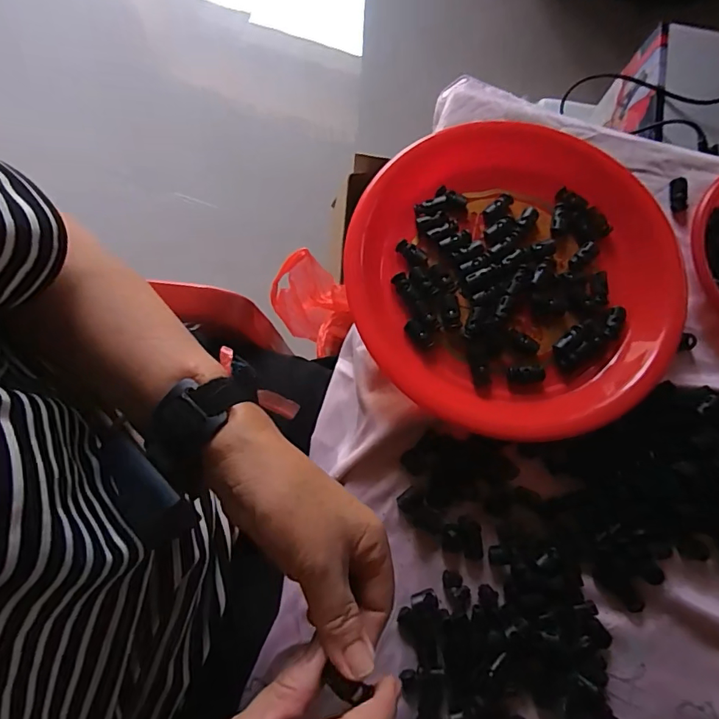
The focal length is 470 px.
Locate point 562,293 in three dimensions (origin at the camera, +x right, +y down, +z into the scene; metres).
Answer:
(0.161, -0.052, 0.377)

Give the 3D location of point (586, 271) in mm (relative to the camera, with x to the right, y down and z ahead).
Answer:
(182, -71, 381)

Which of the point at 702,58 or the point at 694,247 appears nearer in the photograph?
the point at 694,247

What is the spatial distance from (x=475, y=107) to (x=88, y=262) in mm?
344

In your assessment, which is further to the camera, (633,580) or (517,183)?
(517,183)

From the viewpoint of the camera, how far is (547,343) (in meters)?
0.370

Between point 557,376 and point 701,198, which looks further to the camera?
point 701,198

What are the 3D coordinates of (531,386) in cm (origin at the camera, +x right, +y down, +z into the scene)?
(13.1, 2.0, 36.4)

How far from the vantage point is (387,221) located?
0.385 metres

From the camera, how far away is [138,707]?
30.7 centimetres

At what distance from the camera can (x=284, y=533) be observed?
24.4 cm

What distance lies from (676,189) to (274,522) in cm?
42.4

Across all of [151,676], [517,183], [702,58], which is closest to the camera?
[151,676]

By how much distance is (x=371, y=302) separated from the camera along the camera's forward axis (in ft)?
1.210

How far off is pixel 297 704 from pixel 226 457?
0.128 metres

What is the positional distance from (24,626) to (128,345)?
0.475 feet

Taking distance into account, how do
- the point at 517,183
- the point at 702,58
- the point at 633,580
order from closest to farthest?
the point at 633,580 < the point at 517,183 < the point at 702,58

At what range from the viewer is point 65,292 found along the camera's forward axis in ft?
0.922

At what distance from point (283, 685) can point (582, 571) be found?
0.783ft

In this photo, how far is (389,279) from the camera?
0.380 meters

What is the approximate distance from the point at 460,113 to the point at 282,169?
235.0 cm

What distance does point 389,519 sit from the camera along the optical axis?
367 millimetres

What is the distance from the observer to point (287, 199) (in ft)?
8.559
